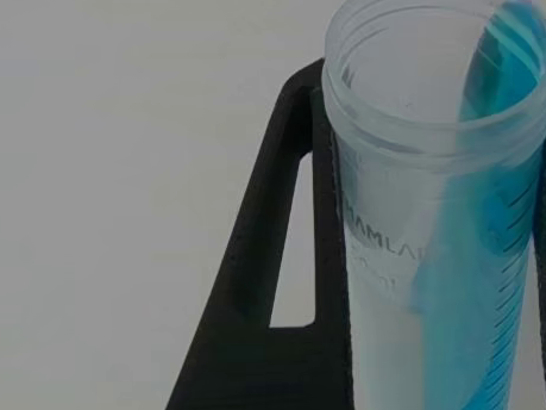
The camera is separated from the tube near [438, 219] by 4 inches.
As the crow flies, point [121, 38] to the tube near [438, 219] is 12 inches.
Depth comparison of point [313, 128] and point [144, 7]: the farther is point [144, 7].
The extra depth of point [158, 367] over point [256, 255] is 10 inches.
The Euclidean distance from point [92, 104] to point [256, 255] measures 12 inches.
The camera sees point [121, 38] at a depth of 15 inches.
